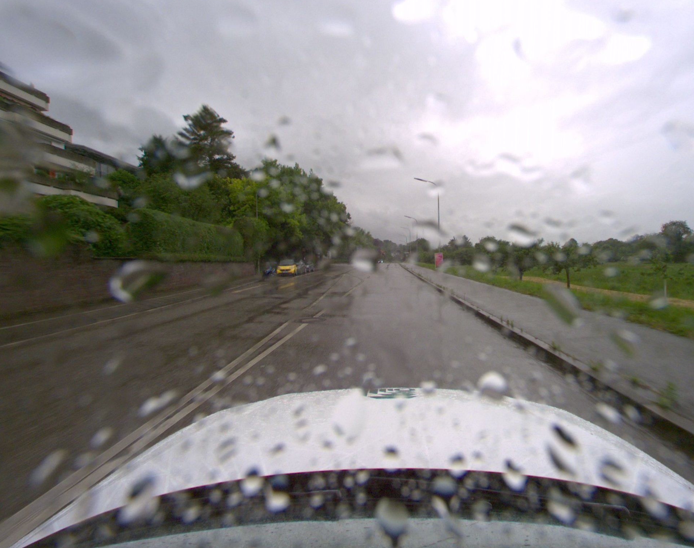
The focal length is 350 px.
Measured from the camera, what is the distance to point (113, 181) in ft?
100

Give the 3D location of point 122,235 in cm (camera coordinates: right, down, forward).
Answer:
(-1042, -186, 1764)

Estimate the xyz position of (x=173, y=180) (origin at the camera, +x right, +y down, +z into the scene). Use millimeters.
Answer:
(-13394, -7243, 28615)

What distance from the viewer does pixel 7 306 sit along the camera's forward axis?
10.0 metres

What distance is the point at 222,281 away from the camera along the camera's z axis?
24605 millimetres

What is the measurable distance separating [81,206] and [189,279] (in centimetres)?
552

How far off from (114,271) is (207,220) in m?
14.4

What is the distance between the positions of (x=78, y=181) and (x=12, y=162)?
3667mm

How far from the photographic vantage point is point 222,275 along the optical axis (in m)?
25.2

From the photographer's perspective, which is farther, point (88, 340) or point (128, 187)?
point (128, 187)

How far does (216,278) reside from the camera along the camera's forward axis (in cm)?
2407

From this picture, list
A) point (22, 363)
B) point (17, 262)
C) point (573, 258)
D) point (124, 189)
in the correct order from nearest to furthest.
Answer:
point (22, 363), point (17, 262), point (573, 258), point (124, 189)

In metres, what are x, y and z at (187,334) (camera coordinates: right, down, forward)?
(-3.19, 1.20, 7.60)

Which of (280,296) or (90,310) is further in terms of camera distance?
(280,296)

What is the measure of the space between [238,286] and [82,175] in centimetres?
1768

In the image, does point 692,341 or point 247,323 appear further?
point 247,323

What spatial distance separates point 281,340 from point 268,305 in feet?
16.6

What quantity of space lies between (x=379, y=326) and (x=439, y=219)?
2752 centimetres

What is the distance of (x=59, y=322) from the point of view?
29.5ft

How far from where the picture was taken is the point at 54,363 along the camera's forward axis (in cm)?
588

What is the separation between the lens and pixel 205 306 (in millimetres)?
12164

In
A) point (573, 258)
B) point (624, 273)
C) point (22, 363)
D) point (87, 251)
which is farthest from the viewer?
point (624, 273)

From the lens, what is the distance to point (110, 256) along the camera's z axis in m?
16.3
